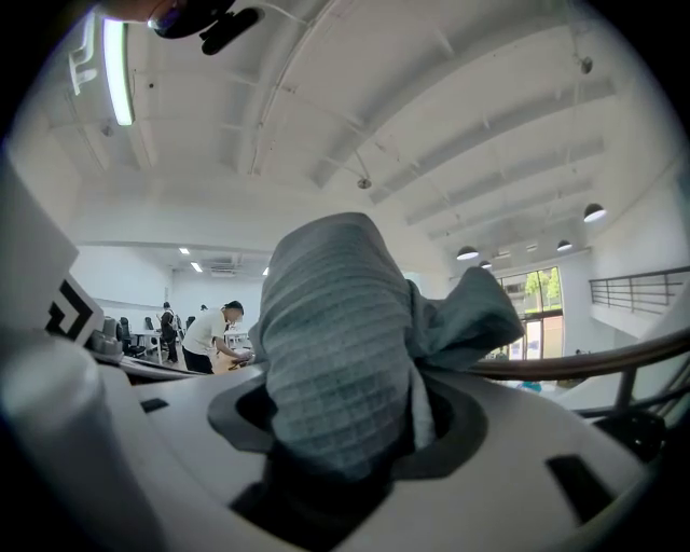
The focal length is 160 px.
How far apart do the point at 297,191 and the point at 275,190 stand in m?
0.38

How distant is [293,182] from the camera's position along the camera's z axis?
8.280 feet

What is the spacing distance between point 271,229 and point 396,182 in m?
2.60

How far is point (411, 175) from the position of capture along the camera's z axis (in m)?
2.73

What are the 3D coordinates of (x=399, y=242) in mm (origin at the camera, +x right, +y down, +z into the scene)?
(1419, -980, 4198)

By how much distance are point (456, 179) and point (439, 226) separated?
6.073 ft

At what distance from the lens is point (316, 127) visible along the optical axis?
1701mm

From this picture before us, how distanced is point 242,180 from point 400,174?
2.87m

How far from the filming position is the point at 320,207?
9.216 feet

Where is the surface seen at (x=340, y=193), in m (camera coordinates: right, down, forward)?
(-0.132, -1.725, 3.074)

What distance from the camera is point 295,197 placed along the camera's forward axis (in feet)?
8.32

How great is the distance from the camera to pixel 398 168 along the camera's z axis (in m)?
2.68

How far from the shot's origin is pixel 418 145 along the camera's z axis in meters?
2.15

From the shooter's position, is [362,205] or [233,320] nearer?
[233,320]

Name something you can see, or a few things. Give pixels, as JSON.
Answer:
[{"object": "clamped grey garment", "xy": [334, 334]}]

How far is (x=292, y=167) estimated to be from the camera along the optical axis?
7.584 ft

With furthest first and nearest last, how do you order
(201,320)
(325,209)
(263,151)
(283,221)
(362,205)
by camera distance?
(362,205), (325,209), (283,221), (263,151), (201,320)

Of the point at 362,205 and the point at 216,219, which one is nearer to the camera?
the point at 216,219
